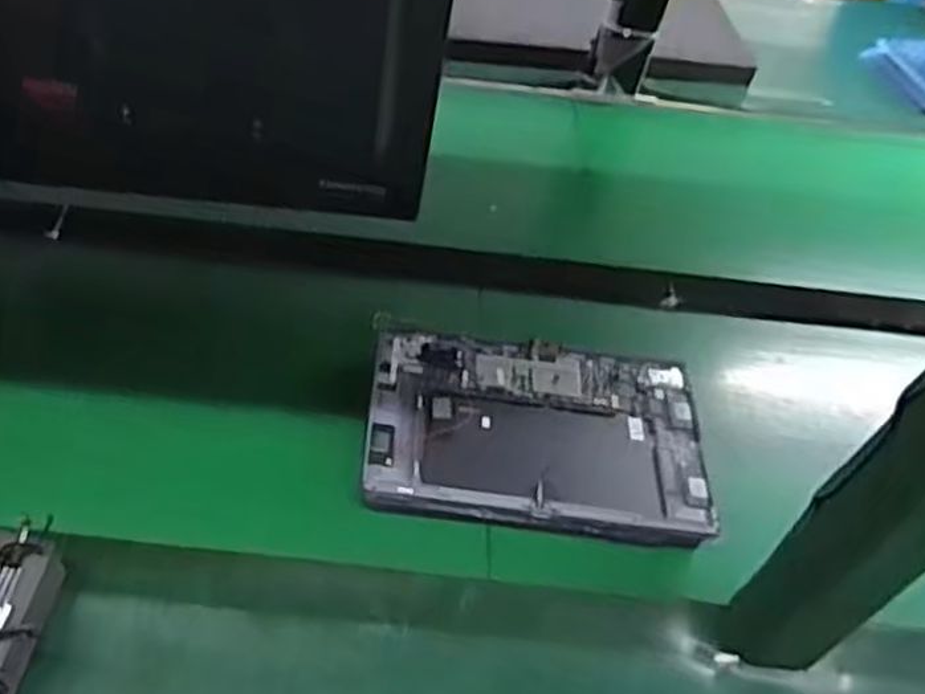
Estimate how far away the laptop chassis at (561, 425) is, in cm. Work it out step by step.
Endpoints: (367, 414), (704, 459)
Real span ~ 26.0 cm
Span in the image = sqrt((704 - 367)**2 + (459 - 414)**2) = 340 px
Focal length ~ 850 px
Distance from the camera = focal length * real span / span in the image = 850 * 26.0 / 340 = 65.0 cm
